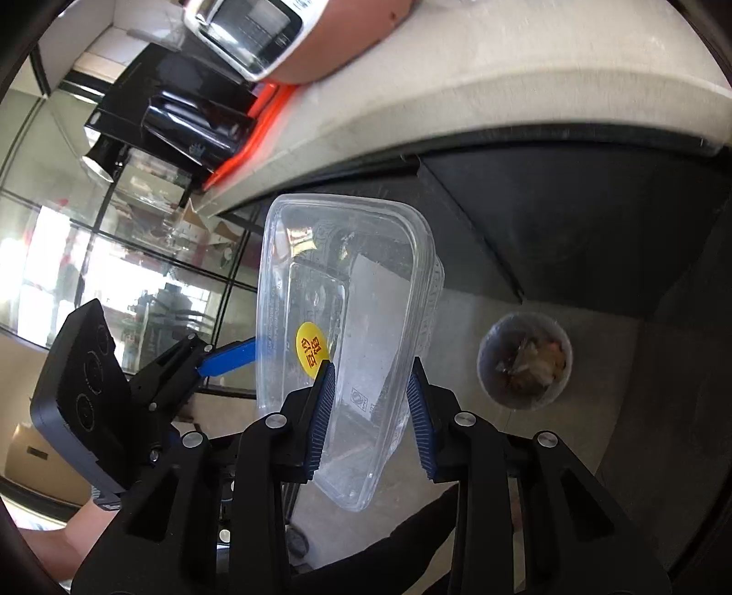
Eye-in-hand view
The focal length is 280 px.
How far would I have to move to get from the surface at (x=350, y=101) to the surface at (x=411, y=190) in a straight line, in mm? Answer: 132 millimetres
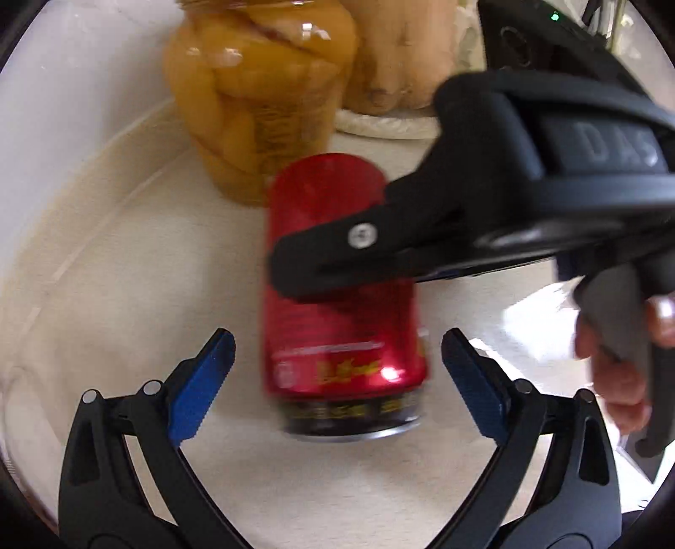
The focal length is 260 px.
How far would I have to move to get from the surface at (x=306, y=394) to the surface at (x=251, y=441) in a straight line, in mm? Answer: 60 millimetres
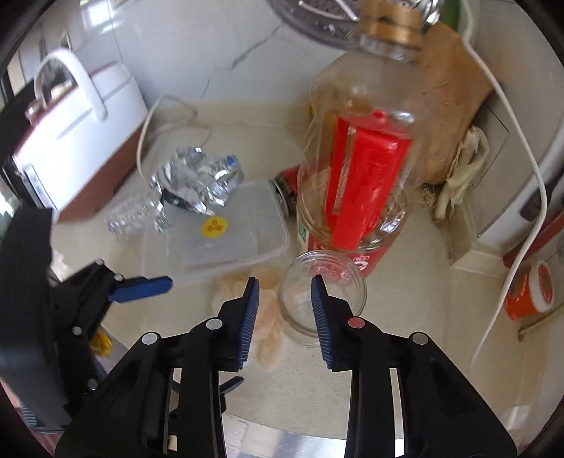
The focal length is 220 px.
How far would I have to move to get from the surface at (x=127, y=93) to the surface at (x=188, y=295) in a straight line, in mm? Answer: 379 millimetres
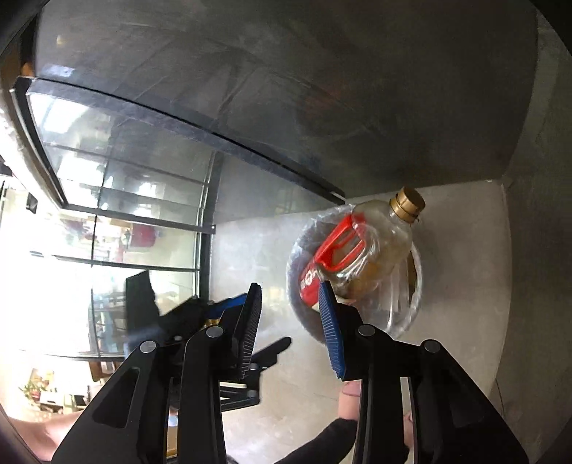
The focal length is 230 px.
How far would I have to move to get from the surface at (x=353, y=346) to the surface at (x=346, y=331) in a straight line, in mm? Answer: 8 millimetres
